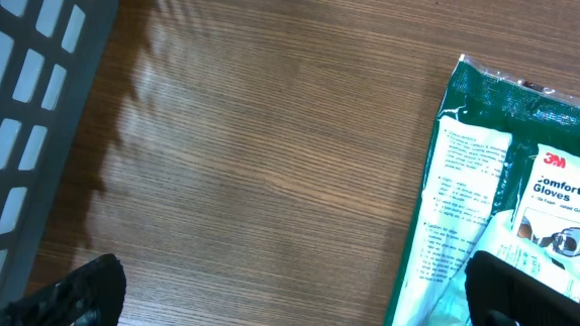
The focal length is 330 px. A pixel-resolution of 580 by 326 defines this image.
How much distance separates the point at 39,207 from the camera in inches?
8.76

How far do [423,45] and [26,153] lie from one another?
270 mm

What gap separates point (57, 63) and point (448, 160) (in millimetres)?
254

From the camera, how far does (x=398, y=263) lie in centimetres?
23.7

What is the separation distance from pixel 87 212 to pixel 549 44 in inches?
14.62

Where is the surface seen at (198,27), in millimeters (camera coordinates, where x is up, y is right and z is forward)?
(103, -69, 247)

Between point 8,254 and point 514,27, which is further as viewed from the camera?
point 514,27

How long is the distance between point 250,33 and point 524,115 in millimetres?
213

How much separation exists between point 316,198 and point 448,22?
170mm

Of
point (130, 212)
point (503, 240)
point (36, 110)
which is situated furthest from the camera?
point (130, 212)

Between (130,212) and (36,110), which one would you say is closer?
(36,110)

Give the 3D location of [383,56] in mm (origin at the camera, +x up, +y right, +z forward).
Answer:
(82, 71, 246)

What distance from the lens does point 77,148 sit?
0.241m

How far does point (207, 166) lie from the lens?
0.241m

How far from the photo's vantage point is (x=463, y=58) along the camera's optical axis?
24.0 centimetres

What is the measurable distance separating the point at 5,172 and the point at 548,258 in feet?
1.070

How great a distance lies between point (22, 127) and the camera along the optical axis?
0.568ft

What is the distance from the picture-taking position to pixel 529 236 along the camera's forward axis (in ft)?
0.742

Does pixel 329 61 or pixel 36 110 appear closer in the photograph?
pixel 36 110

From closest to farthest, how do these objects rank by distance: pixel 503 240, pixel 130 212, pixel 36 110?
pixel 36 110 → pixel 503 240 → pixel 130 212

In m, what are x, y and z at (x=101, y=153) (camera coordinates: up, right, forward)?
(0.007, -0.138, 0.241)

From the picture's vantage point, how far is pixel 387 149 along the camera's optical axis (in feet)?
0.793

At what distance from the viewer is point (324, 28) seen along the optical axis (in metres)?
0.247
